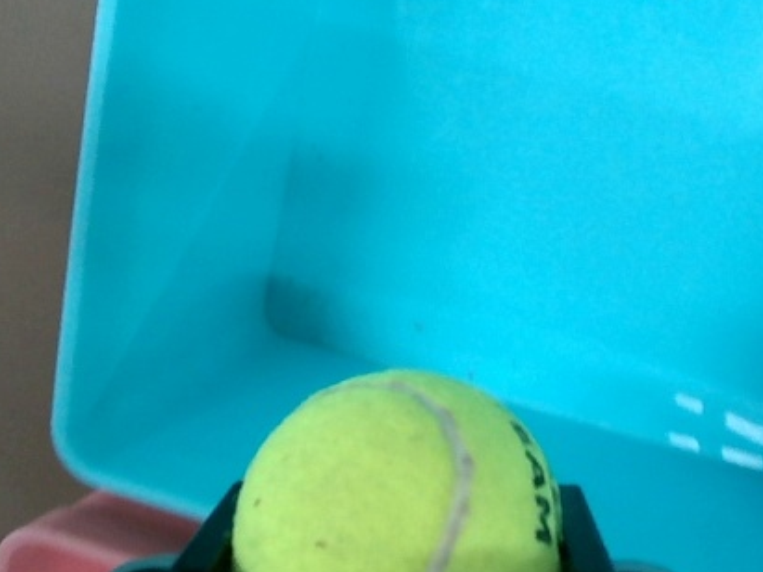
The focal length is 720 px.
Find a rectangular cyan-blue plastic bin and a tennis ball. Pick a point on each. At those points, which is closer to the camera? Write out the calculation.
Rectangular cyan-blue plastic bin: at (630, 119), depth ≈ 24.4 cm
Tennis ball: at (400, 524), depth ≈ 11.7 cm
Depths: 11.7 < 24.4
Closer to the camera: tennis ball
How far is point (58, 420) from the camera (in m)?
0.176
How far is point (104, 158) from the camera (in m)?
0.165
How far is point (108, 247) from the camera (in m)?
0.176
